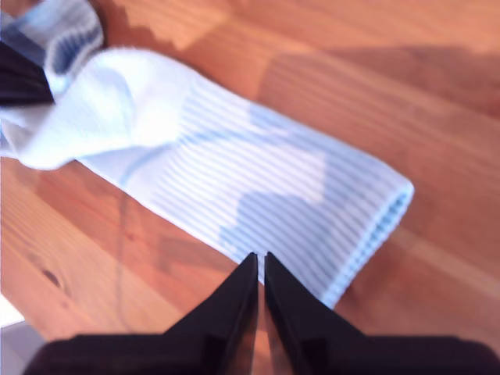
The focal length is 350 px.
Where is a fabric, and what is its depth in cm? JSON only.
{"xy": [247, 179], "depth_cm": 14.9}
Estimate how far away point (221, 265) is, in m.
0.17
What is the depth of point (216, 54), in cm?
15.7
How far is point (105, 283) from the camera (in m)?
0.20
